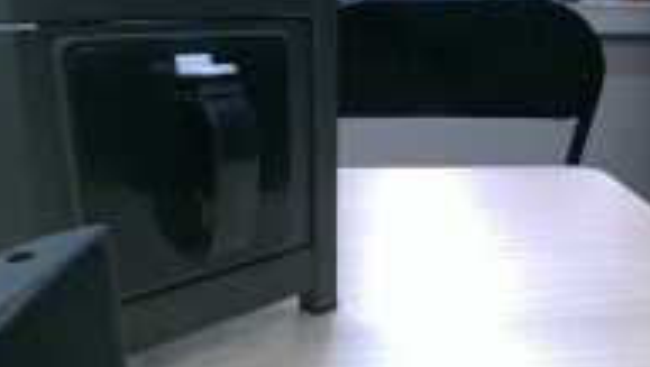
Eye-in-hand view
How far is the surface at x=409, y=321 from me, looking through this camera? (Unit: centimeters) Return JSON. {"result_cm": 19.9}
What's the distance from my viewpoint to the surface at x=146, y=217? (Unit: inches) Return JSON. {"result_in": 6.2}
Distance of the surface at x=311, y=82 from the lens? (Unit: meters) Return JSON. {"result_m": 0.185}
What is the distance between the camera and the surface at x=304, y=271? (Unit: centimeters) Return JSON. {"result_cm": 19.6}
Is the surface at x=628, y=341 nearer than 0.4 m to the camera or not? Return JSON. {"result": true}
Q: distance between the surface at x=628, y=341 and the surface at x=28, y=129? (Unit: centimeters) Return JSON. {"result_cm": 14.8}
